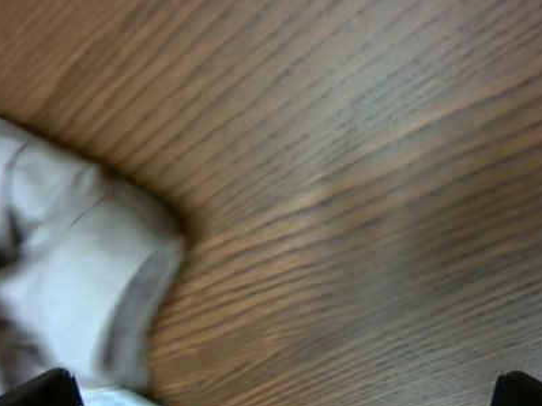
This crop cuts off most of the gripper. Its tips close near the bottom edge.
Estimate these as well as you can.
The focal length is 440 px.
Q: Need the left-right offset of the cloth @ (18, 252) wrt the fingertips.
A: 15.1 centimeters left
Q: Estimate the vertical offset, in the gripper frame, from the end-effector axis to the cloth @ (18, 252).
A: 4.2 centimeters down
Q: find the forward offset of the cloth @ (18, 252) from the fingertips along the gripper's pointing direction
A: 14.7 centimeters
